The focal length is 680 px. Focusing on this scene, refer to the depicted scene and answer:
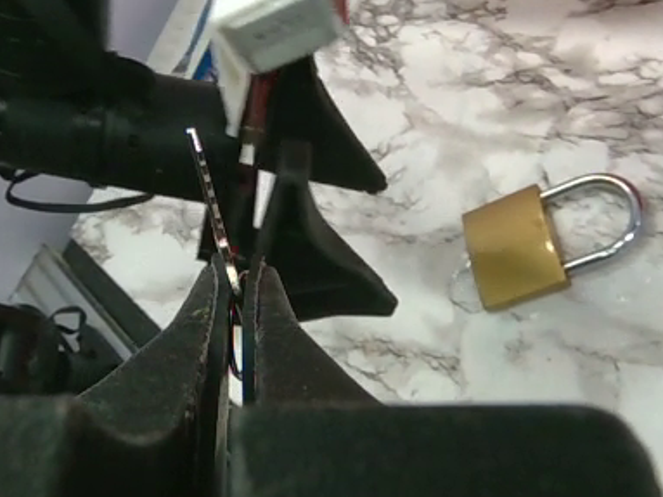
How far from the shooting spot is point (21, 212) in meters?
0.789

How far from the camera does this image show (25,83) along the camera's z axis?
0.254m

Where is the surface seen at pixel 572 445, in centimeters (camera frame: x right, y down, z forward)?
(1.2, 0.9, 3.5)

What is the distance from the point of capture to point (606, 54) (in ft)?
1.434

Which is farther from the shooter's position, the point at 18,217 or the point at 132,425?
the point at 18,217

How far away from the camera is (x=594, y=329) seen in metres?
0.381

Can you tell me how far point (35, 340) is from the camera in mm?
527

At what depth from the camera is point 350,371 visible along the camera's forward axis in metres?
0.469

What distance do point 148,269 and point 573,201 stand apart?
0.410 metres

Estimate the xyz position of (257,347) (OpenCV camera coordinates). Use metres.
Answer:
(-0.011, 0.014, 0.099)

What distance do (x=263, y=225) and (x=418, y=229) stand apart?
0.754 feet

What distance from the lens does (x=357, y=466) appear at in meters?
0.033

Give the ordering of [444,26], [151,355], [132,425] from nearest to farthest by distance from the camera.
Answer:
[132,425] < [151,355] < [444,26]

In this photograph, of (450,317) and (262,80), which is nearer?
(262,80)

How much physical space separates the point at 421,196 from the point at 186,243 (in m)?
0.256

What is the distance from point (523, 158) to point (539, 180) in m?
0.021

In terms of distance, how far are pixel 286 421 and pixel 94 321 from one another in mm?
701

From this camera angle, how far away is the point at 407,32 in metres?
0.559

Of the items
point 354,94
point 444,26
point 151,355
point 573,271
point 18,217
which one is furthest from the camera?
point 18,217

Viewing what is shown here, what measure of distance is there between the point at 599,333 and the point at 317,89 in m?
0.199

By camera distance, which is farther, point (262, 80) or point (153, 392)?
point (262, 80)

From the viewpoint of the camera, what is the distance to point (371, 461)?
0.033 m

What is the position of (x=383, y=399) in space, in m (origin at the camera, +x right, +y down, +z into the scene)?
(0.032, 0.095, 0.446)
